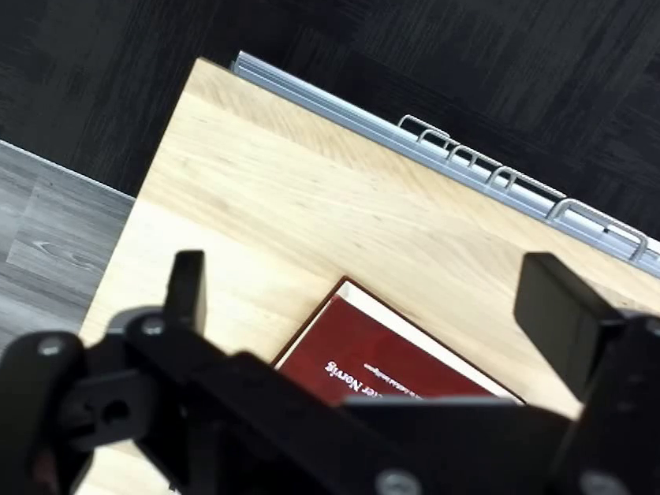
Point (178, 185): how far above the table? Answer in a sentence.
Its height is 0.0 cm.
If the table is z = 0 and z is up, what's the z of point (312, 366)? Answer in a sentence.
Its height is 3.6 cm.
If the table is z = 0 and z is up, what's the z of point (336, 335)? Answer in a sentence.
Its height is 3.1 cm.
